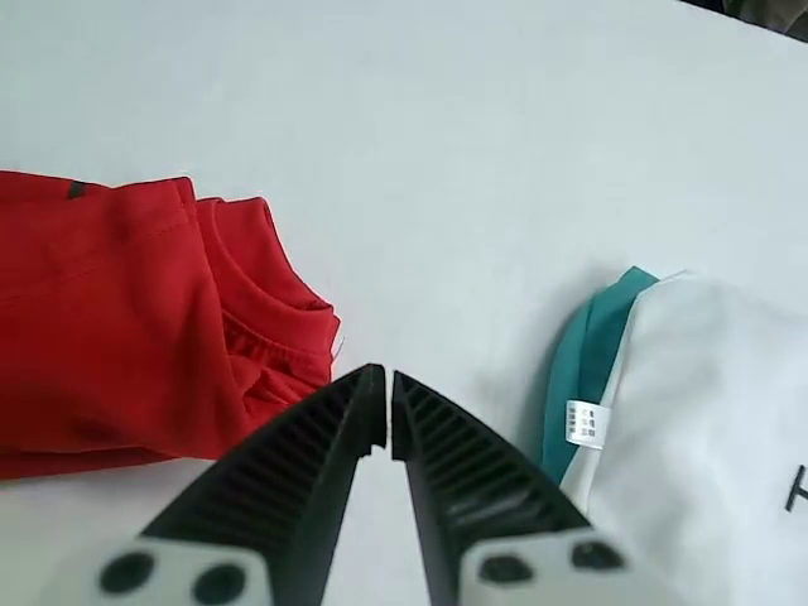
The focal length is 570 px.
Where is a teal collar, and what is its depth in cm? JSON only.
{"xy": [581, 366], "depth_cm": 23.0}
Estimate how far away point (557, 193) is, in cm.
28.1
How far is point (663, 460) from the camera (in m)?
0.19
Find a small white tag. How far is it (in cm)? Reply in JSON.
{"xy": [581, 423], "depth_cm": 19.1}
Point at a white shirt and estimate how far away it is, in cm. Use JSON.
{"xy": [707, 418], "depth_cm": 19.4}
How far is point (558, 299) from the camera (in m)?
0.26
